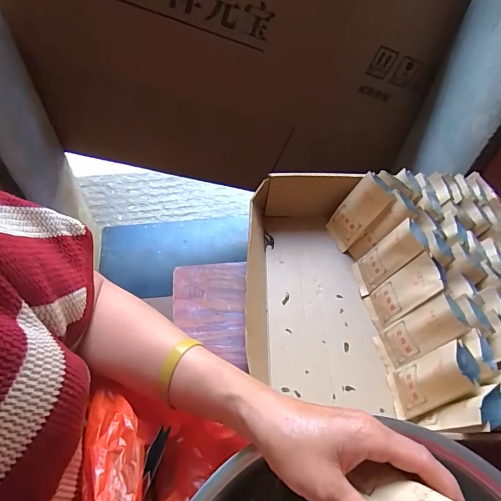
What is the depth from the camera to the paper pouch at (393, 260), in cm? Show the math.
Edge pixels: (357, 279), (422, 230)
Real size across the line of sight ~ 10.5 cm
Apparent size = sqrt((422 - 357)**2 + (279 - 230)**2) = 81 px
Focal length ~ 390 px
Depth = focal length * real size / apparent size = 390 * 10.5 / 81 = 50.6 cm
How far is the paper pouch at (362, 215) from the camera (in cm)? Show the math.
Edge pixels: (384, 182), (332, 238)
Real size across the line of sight ~ 10.5 cm
Apparent size = sqrt((384 - 332)**2 + (238 - 182)**2) = 76 px
Depth = focal length * real size / apparent size = 390 * 10.5 / 76 = 53.9 cm
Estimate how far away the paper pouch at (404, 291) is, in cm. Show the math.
Edge pixels: (370, 315), (441, 268)
Real size across the line of sight ~ 10.3 cm
Apparent size = sqrt((441 - 370)**2 + (315 - 268)**2) = 85 px
Depth = focal length * real size / apparent size = 390 * 10.3 / 85 = 47.3 cm
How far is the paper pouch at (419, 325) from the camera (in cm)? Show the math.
Edge pixels: (385, 348), (461, 309)
Real size across the line of sight ~ 9.7 cm
Apparent size = sqrt((461 - 385)**2 + (348 - 309)**2) = 85 px
Depth = focal length * real size / apparent size = 390 * 9.7 / 85 = 44.5 cm
